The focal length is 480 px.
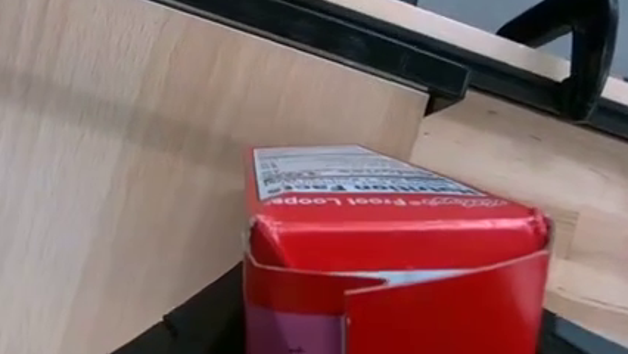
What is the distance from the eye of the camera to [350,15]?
1.050ft

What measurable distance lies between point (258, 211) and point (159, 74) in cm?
13.0

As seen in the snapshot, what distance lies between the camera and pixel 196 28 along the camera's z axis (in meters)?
0.182

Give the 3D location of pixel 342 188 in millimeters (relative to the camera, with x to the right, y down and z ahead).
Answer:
(5, 2, 81)

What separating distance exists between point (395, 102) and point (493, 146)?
0.608ft

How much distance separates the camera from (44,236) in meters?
0.174

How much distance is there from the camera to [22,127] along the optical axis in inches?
6.88

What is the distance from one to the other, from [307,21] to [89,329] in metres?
0.142

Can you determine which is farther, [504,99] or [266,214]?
[504,99]

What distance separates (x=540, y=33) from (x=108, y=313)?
13.83 inches

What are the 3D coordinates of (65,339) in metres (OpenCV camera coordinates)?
(-0.093, 0.061, 0.173)

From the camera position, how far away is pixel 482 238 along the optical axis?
2.46 inches

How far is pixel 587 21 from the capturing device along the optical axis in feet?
1.052

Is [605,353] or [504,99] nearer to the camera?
[605,353]

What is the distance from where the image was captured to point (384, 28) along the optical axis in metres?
0.322

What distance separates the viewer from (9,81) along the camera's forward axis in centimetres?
17.5

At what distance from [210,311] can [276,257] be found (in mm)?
22

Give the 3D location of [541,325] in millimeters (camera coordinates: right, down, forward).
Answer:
(35, 23, 72)

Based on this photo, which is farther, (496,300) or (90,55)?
(90,55)

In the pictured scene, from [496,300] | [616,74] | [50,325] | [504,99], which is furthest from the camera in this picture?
[616,74]

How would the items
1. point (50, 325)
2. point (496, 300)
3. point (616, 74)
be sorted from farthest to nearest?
point (616, 74) > point (50, 325) > point (496, 300)

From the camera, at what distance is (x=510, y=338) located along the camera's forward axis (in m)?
0.062
